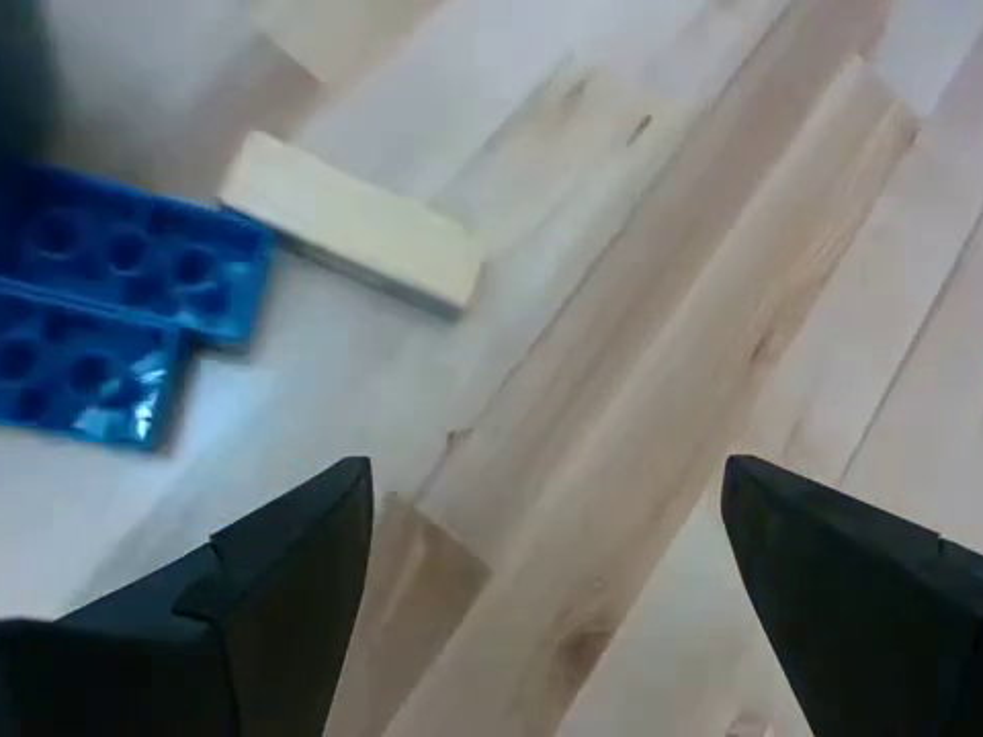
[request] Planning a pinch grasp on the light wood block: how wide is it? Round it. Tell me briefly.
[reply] 0.03 metres
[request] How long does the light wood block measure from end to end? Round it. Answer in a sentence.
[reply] It's about 0.08 metres long.
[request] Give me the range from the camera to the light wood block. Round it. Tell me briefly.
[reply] 0.19 metres from the camera.
